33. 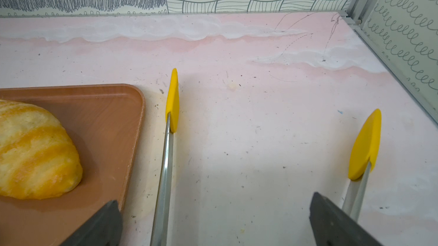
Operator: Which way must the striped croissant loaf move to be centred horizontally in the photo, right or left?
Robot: right
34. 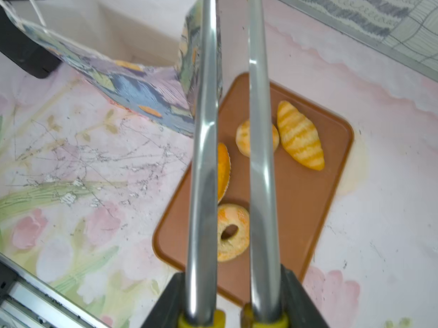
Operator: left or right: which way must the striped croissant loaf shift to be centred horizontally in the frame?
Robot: left
